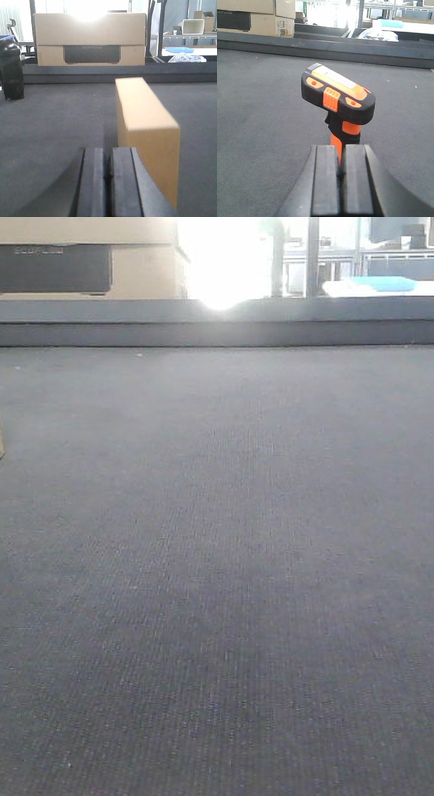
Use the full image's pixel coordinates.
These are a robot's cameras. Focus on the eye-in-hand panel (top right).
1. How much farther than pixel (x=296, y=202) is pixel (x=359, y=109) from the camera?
20.2cm
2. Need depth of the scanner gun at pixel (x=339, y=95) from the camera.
28.5cm
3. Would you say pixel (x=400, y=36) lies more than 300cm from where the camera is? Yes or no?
no
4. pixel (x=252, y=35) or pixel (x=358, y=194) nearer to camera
pixel (x=358, y=194)
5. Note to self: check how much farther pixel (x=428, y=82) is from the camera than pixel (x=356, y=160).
67.5cm
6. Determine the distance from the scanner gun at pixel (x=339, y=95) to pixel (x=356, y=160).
19.1cm
